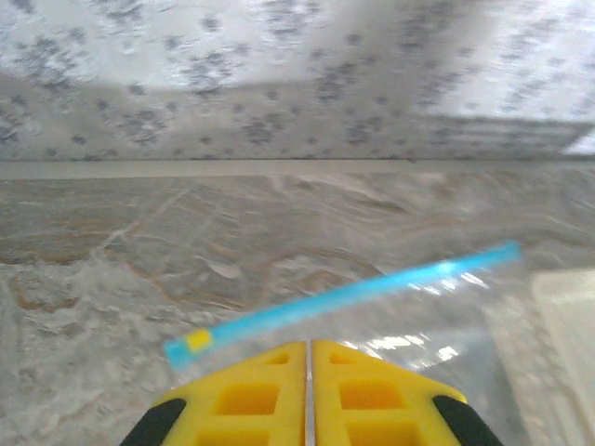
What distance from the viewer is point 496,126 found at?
17.91 inches

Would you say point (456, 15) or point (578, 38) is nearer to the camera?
point (456, 15)

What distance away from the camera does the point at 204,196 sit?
361 millimetres

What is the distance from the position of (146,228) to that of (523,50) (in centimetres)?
39.7

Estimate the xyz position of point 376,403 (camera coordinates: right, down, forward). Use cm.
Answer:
(1.5, 3.6, 7.2)

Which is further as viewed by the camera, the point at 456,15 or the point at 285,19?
the point at 456,15

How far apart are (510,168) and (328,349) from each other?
1.698 feet

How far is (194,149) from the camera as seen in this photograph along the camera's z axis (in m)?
0.38

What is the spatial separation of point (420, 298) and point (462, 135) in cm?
22.2

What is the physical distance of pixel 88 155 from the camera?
1.180 ft

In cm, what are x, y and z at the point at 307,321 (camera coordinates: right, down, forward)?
(0.5, 8.8, 32.8)

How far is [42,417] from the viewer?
0.817 feet

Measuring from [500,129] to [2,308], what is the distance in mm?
549

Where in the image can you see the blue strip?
[353,294]

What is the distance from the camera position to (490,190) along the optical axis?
1.538ft

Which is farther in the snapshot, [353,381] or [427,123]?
[427,123]

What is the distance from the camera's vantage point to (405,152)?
0.47m

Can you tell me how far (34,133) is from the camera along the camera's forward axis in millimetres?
322
